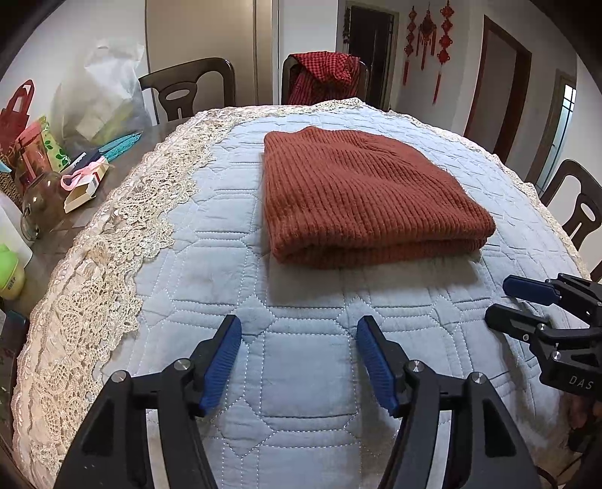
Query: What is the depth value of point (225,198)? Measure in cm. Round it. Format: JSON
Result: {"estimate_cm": 20}
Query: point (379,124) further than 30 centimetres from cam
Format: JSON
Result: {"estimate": true}
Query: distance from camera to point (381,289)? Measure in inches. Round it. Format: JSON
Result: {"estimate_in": 6}
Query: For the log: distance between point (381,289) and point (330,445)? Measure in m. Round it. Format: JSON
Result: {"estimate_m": 0.10}
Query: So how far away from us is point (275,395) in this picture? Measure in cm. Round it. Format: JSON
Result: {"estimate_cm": 10}
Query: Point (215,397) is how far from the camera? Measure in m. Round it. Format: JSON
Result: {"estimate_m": 0.07}
